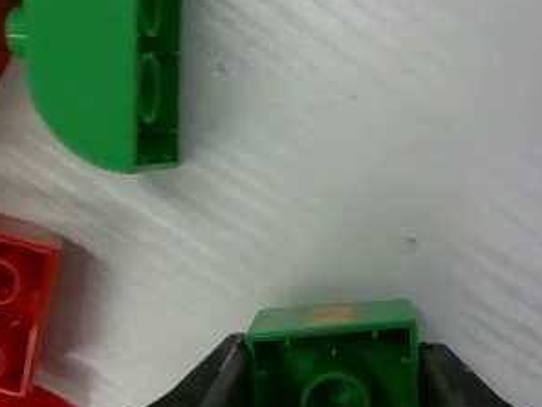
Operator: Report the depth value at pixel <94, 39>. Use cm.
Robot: 12.4 cm.
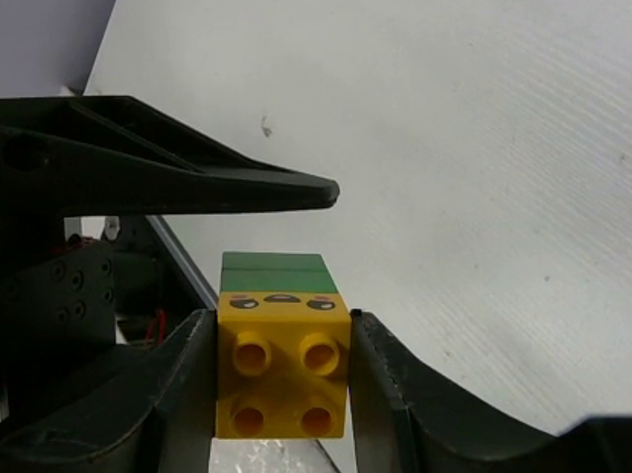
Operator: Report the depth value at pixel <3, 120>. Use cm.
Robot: 14.3 cm.
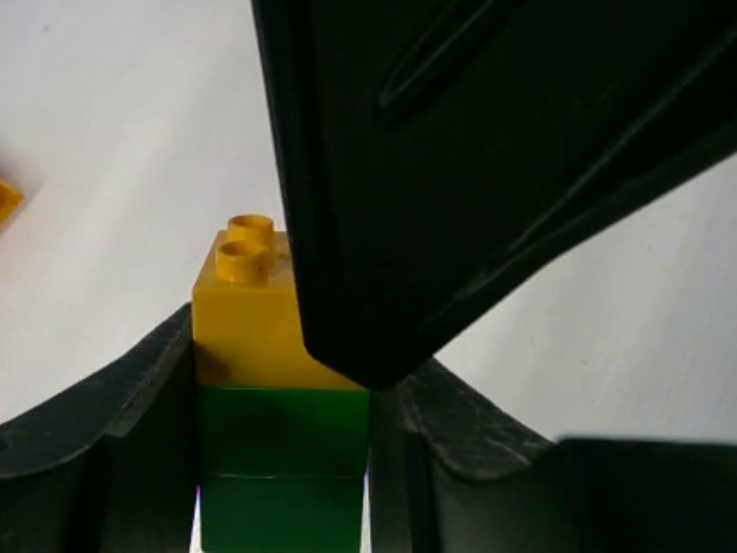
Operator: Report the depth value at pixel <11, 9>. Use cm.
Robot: 39.8 cm.
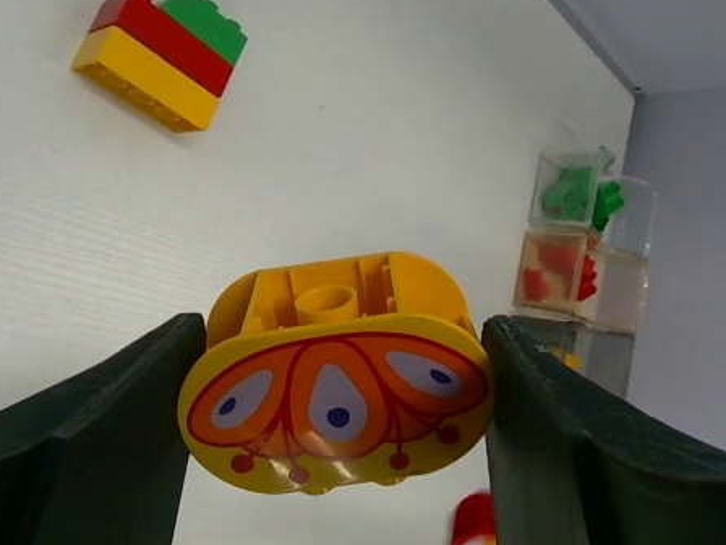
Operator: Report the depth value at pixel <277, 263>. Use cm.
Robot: 40.6 cm.
